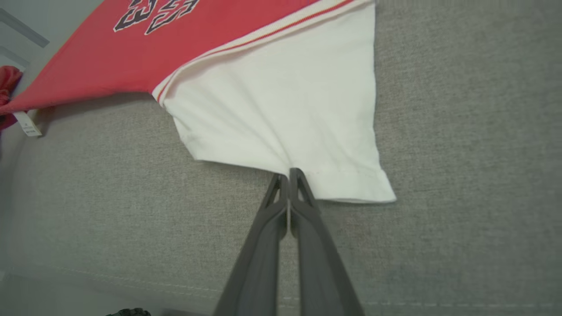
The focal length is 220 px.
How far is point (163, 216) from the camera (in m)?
0.147
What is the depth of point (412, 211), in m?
0.096
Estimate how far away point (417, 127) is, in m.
0.104
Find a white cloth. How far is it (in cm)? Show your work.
Pixel: (270, 106)
Opposite edges: (176, 125), (374, 103)
Apparent span = √((374 − 176)² + (125 − 103)²) = 199 px
Actual span ≈ 12.3 cm
Depth = focal length × actual span / apparent span = 220 × 12.3 / 199 = 13.6 cm
